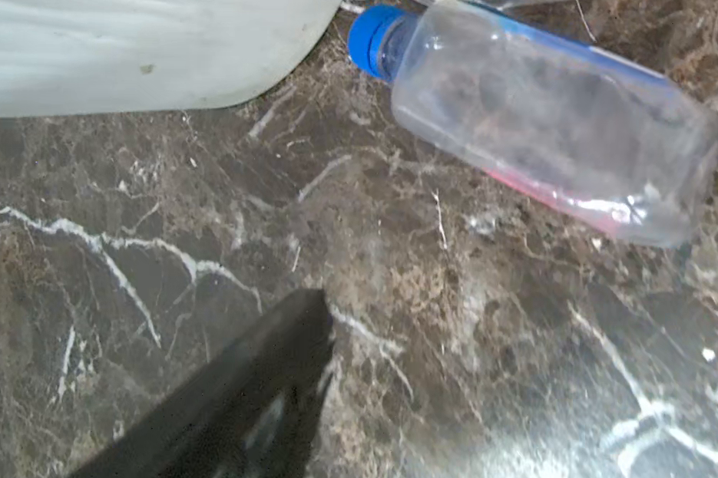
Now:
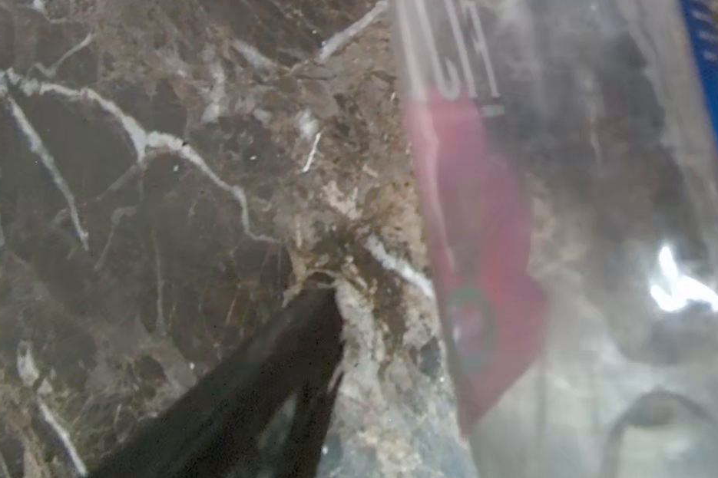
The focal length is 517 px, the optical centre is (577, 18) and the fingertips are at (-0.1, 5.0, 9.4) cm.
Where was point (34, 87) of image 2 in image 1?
[120, 243]
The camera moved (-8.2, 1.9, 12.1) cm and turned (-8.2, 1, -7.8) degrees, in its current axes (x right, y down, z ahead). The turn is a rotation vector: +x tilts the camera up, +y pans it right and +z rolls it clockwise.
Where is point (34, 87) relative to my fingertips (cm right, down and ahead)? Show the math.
Same point in image 1: (120, 243)
Lens distortion: small
With the camera's turn undone = (120, 243) rotated by (8.2, -1, 7.8) degrees = (102, 101)
Disparity in x = 102 - 34 = 68 px
Pixels from centre = 102 - 577 = -475 px
Depth = (focal length * move right - pixels from centre * move ahead) / disparity = (517 * (-8.2) - (-475) * 12.1) / 68 = (-4239.4 - (-5747.5)) / 68 = 1508.1 / 68 = 22.2 cm
Right of the camera: about -23.5 cm
Down from the camera: about 2.8 cm
From the fingertips = (right, down, depth) - fingertips = (-23.5, 2.8, 22.2) - (-0.1, 5.0, 9.4) = (-23.4, -2.2, 12.8) cm
Between the fingers? no
